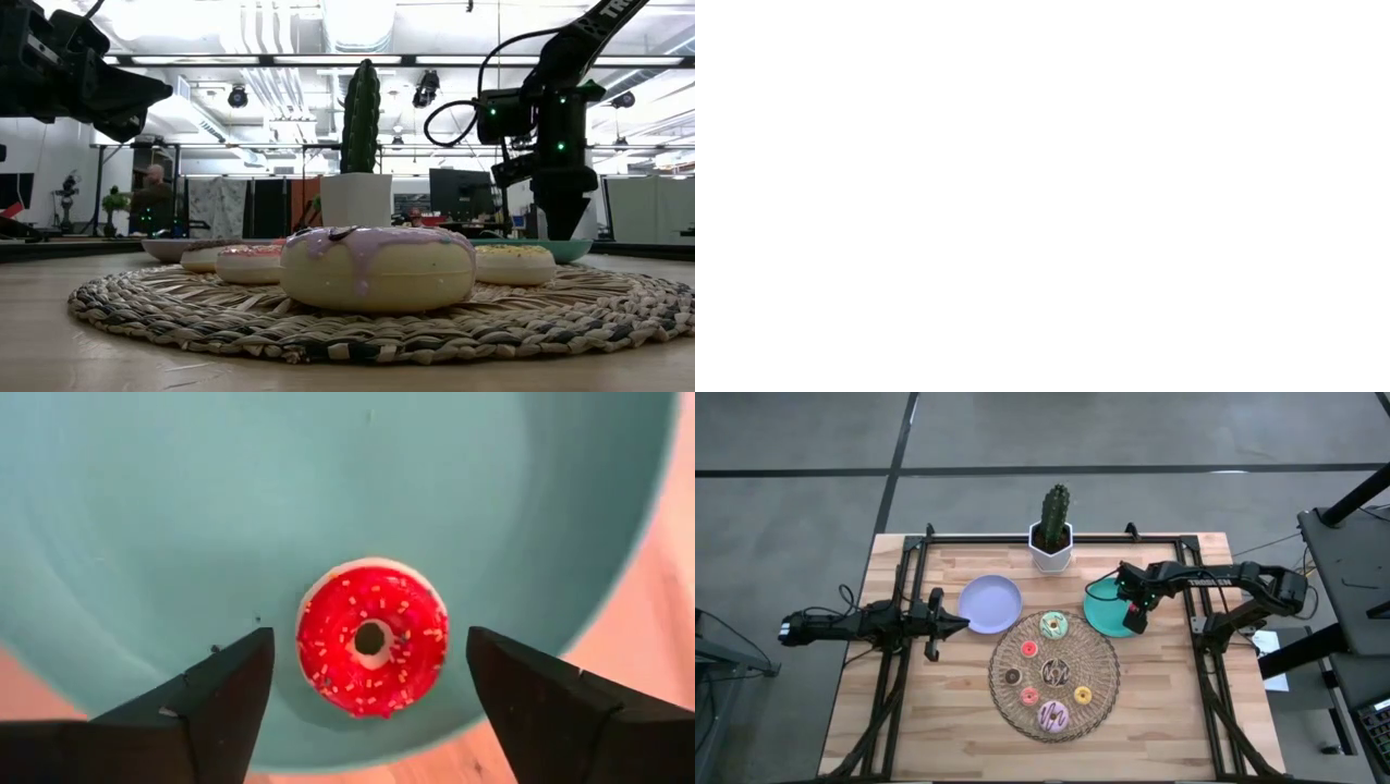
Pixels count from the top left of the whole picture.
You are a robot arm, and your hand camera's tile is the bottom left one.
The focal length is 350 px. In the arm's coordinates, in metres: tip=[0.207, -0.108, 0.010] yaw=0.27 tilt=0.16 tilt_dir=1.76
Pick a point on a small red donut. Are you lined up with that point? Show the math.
Small red donut: at (372, 651)
Where the gripper would land: (379, 646)
Error right in the picture ~ -0.003 m
Error up in the picture ~ -0.002 m
Picture right, in the arm's axes = (cos(yaw), sin(yaw)) = (cos(0.27), sin(0.27)) = (0.964, 0.267)
Picture up, in the arm's axes = (-sin(yaw), cos(yaw)) = (-0.267, 0.964)
Move = error right * picture right + error up * picture up = -0.003 * (0.964, 0.267) + (-0.002) * (-0.267, 0.964) = (-0.002, -0.003) m
Goal = tip + move = (0.207, -0.108) + (-0.002, -0.003) = (0.205, -0.111) m
Length of the move = sqrt((-0.002)**2 + (-0.003)**2) = 0.004 m
Lined up (within 0.02 m)? 0.004 < 0.02, so yes
